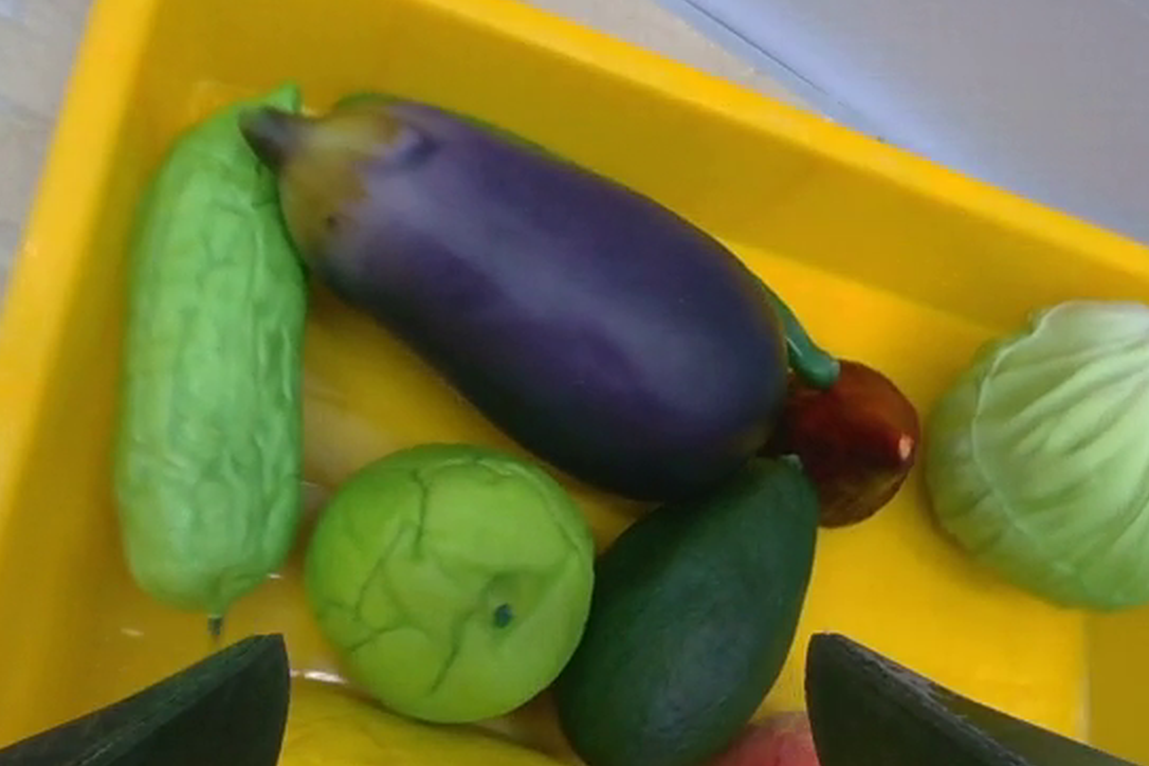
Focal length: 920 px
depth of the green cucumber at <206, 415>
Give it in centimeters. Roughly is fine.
20 centimeters
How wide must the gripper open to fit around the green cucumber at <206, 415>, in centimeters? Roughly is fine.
4 centimeters
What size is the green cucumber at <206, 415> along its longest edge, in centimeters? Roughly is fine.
12 centimeters
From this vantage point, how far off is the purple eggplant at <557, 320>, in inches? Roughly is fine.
8 inches
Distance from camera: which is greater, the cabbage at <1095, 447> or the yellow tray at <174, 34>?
the cabbage
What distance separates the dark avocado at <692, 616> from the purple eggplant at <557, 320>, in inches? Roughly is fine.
3 inches
